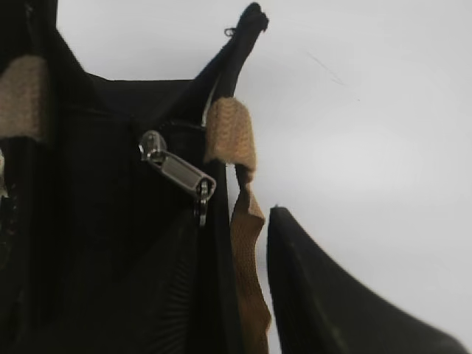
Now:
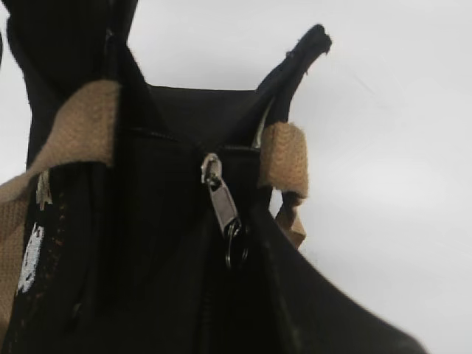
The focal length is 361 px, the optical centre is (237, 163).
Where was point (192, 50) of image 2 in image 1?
[146, 38]
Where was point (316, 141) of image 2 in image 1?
[277, 122]
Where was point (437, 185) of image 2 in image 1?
[397, 155]
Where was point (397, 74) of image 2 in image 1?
[351, 51]
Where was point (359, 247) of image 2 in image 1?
[326, 221]
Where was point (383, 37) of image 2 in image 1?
[335, 15]
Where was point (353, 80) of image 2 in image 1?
[309, 58]
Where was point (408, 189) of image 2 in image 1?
[369, 161]
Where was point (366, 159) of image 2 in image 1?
[327, 135]
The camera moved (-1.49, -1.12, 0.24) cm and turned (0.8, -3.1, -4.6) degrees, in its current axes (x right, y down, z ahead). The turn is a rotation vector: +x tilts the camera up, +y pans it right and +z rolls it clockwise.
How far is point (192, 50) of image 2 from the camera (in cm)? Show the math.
In image 1: (146, 38)
Lens distortion: small
Without the rotation = (146, 38) rotated by (-0.8, 3.1, 4.6) degrees = (177, 39)
Parallax in x = 177 - 192 = -15 px
Pixels from centre = 177 - 237 = -60 px
Depth = (focal length * move right - pixels from centre * move ahead) / parallax = (361 * (-1.49) - (-60) * 0.24) / (-15) = (-537.89 - (-14.4)) / (-15) = -523.49 / (-15) = 34.9 cm
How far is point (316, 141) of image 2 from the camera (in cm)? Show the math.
In image 1: (277, 122)
Lens distortion: small
Without the rotation = (277, 122) rotated by (-0.8, 3.1, 4.6) degrees = (300, 131)
Parallax in x = 300 - 316 = -16 px
Pixels from centre = 300 - 237 = 63 px
Depth = (focal length * move right - pixels from centre * move ahead) / parallax = (361 * (-1.49) - 63 * 0.24) / (-16) = (-537.89 - 15.12) / (-16) = -553.01 / (-16) = 34.6 cm
